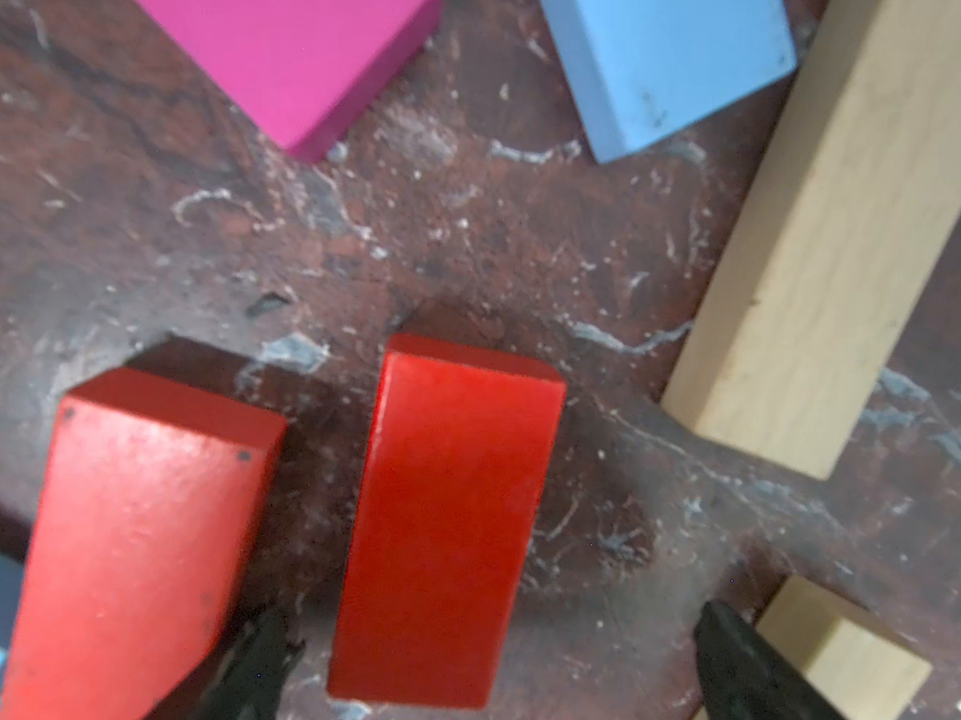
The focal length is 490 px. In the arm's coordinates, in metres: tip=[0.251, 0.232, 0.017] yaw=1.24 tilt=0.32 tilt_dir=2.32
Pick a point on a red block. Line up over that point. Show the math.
Red block: at (451, 516)
Spot straight below the gripper: (491, 626)
Offset right in the picture ~ -0.008 m
Offset up in the picture ~ 0.027 m
Picture right, in the arm's axes = (cos(yaw), sin(yaw)) = (cos(1.24), sin(1.24)) = (0.325, 0.946)
Picture up, in the arm's axes = (-sin(yaw), cos(yaw)) = (-0.946, 0.325)
Move = offset right * picture right + offset up * picture up = -0.008 * (0.325, 0.946) + 0.027 * (-0.946, 0.325) = (-0.028, 0.001) m
New position = tip + move = (0.251, 0.232) + (-0.028, 0.001) = (0.223, 0.233) m
Distance to move = sqrt((-0.028)**2 + 0.001**2) = 0.028 m
Lined up before moving (within 0.02 m)? 0.028 >= 0.02, so no
